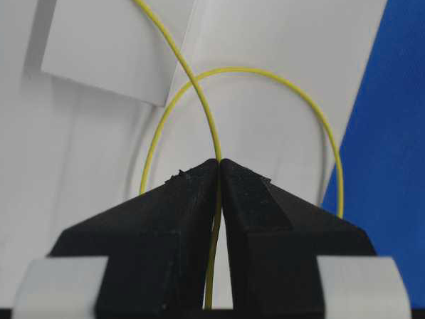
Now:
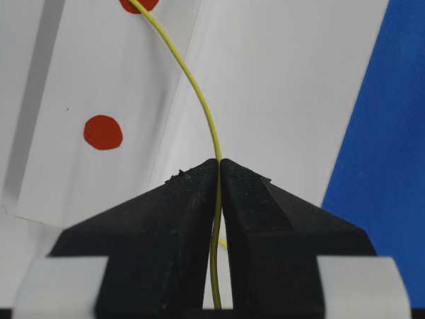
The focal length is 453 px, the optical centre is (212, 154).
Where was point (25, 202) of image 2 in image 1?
[52, 55]
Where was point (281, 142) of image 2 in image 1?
[317, 8]
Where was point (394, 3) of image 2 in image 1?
out of view
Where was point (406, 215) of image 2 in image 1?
out of view
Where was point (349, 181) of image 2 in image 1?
[385, 58]
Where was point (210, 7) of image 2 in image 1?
out of view
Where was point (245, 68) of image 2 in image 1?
out of view
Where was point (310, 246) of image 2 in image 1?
on the gripper
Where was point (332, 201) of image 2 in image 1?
[368, 79]
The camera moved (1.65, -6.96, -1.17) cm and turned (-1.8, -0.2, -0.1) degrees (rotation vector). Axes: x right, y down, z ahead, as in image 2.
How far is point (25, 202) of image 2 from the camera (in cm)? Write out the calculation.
Same point in image 1: (52, 55)
Lens distortion: small
Corrected for the turn = (52, 55) rotated by (1.8, 0.2, 0.1) degrees = (53, 40)
Parallax in y = 40 - 202 = -162 px
Pixels from centre = 40 - 154 = -114 px
Depth = (focal length * move down - pixels from centre * move ahead) / parallax = (453 * (-6.96) - (-114) * (-1.17)) / (-162) = (-3152.88 - 133.38) / (-162) = -3286.26 / (-162) = 20.3 cm
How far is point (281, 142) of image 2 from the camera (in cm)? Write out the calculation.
Same point in image 1: (317, 8)
Lens distortion: small
Corrected for the turn = (317, 8) rotated by (1.8, 0.2, 0.1) degrees = (320, -8)
Parallax in y = -8 - 142 = -150 px
Pixels from centre = -8 - 154 = -162 px
Depth = (focal length * move down - pixels from centre * move ahead) / parallax = (453 * (-6.96) - (-162) * (-1.17)) / (-150) = (-3152.88 - 189.54) / (-150) = -3342.42 / (-150) = 22.3 cm
